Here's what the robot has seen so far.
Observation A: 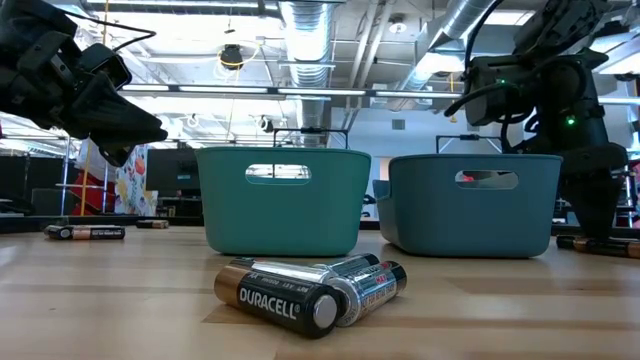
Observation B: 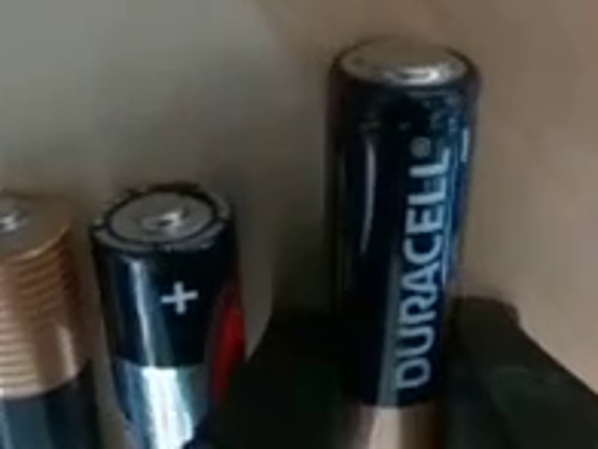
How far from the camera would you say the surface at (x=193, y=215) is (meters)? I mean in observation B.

0.089m

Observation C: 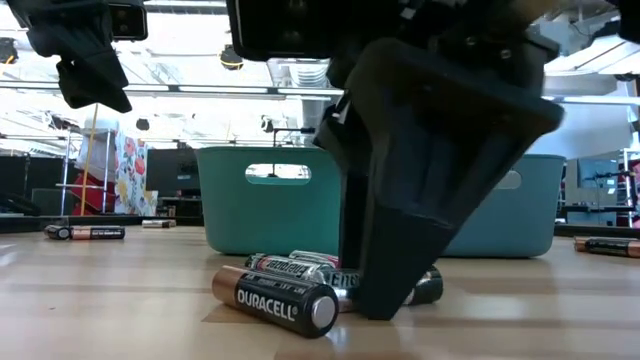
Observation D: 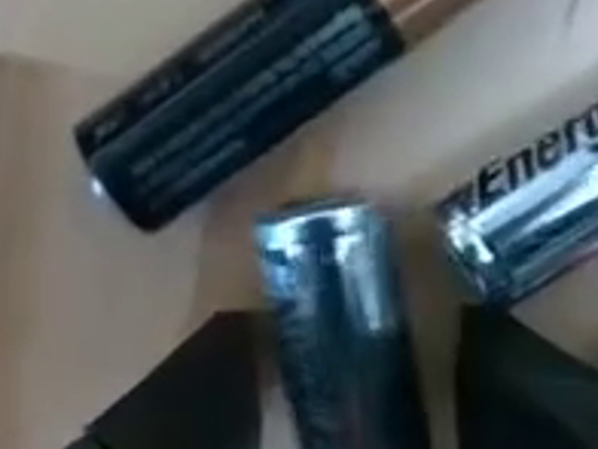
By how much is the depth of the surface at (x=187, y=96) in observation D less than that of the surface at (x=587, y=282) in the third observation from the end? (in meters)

0.021m

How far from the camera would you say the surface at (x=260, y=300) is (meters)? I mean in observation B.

0.101m

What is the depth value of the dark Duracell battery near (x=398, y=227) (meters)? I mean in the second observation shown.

0.086m

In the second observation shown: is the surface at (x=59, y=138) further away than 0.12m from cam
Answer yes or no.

no

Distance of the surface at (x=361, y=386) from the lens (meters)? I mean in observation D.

0.090m

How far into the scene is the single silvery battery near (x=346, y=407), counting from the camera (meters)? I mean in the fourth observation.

0.090m

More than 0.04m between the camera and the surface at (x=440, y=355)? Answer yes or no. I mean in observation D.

yes

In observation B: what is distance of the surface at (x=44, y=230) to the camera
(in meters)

0.089m

